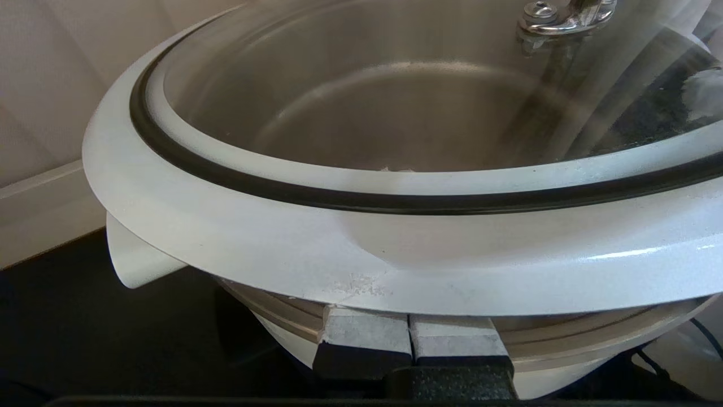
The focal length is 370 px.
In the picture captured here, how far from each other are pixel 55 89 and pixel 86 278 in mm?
165

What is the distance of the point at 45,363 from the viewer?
248 millimetres

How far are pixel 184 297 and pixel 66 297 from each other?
0.101 m

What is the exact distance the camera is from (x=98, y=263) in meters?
0.302

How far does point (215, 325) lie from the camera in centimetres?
25.1

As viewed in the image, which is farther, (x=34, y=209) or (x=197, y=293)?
(x=34, y=209)

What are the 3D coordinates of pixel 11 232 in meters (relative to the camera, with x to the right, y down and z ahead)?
(-0.318, 0.022, 0.329)

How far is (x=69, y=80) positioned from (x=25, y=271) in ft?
0.544

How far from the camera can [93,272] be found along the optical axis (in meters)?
0.296

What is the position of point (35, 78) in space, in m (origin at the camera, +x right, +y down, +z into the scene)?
(-0.270, -0.107, 0.301)

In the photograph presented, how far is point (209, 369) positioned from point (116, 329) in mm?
86

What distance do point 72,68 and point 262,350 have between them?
287 millimetres

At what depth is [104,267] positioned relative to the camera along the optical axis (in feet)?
0.980

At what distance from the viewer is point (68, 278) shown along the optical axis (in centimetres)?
29.5

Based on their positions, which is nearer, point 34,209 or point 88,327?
point 88,327

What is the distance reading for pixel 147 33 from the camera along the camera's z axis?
0.318m

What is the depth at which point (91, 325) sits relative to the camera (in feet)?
0.866

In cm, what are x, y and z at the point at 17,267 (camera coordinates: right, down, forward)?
(-29.5, 5.0, 31.0)

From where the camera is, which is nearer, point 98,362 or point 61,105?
point 98,362

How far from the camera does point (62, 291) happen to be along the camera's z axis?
0.287m

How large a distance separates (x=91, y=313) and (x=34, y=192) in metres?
0.152
